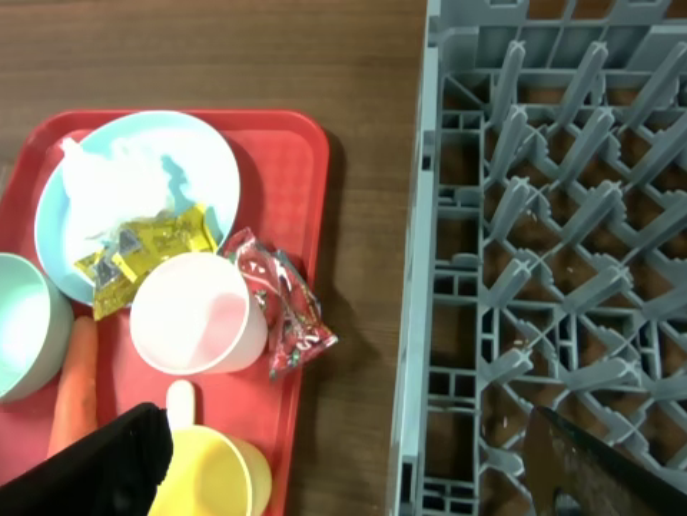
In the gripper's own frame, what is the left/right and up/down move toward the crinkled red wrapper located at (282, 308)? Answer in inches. left by 1.7; down by 3.8
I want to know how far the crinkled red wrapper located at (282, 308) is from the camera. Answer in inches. 12.8
